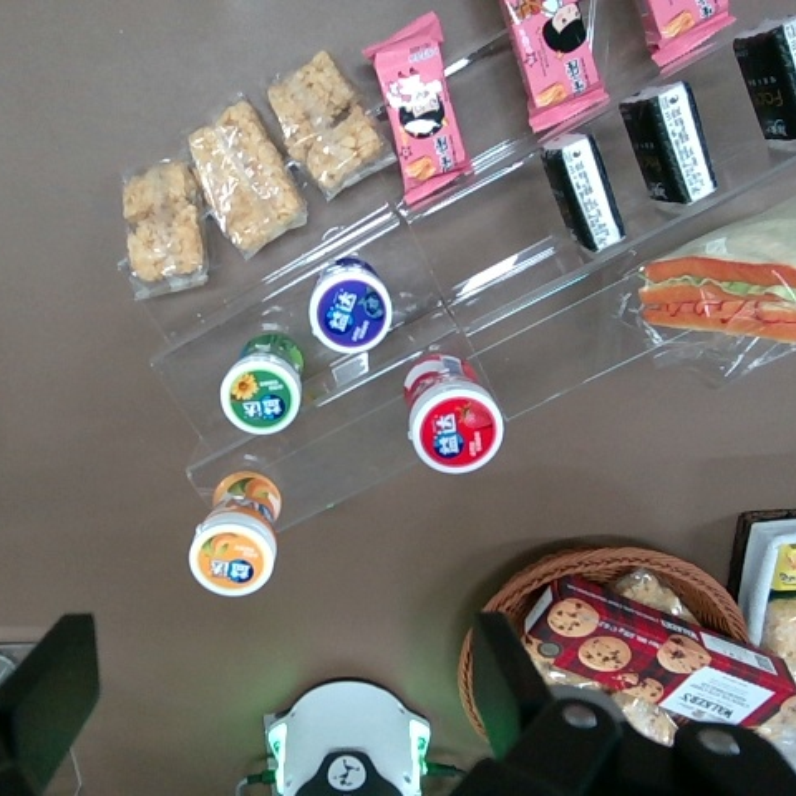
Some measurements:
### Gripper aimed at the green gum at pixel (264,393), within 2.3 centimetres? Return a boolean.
false

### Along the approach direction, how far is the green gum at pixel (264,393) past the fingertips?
11.3 inches

